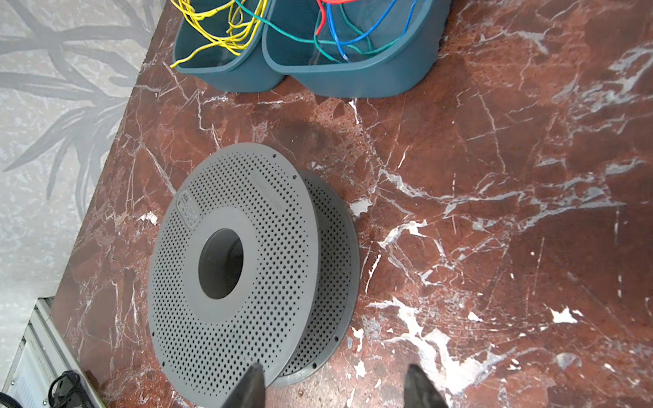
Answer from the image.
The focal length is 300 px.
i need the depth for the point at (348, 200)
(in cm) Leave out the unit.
27.9
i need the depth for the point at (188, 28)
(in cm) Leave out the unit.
39.9
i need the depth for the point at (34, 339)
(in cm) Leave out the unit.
56.5
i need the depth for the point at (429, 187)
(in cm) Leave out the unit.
24.2
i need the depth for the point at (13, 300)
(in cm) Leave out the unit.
57.2
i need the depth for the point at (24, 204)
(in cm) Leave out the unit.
55.4
